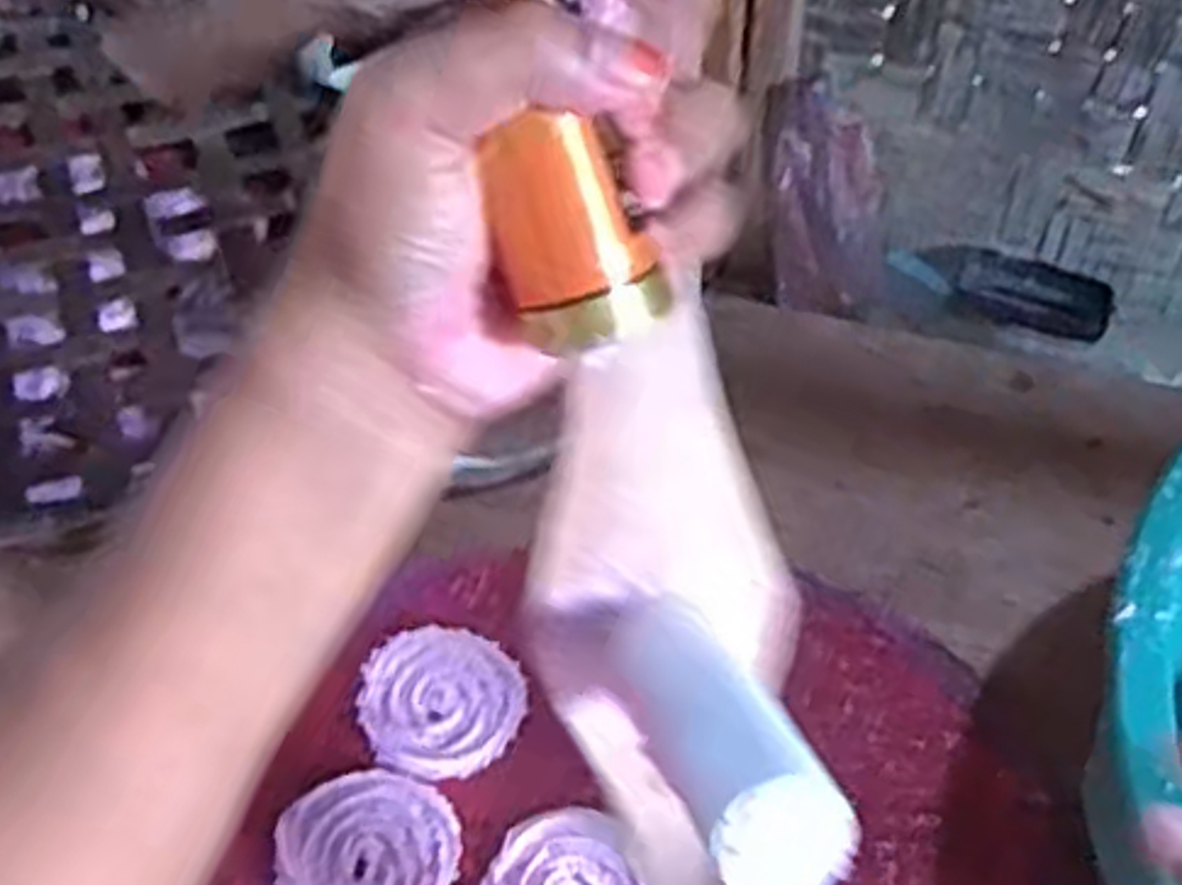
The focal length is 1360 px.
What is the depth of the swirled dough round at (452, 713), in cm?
64.7
